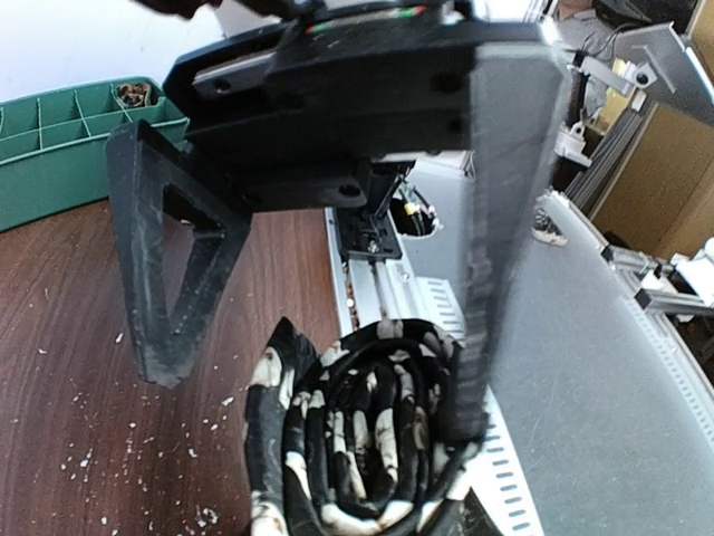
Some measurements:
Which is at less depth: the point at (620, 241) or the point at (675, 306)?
the point at (675, 306)

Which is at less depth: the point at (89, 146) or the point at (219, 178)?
the point at (219, 178)

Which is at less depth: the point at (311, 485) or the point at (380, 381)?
the point at (311, 485)

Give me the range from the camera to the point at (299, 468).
65 millimetres

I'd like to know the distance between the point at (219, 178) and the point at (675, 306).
735 millimetres

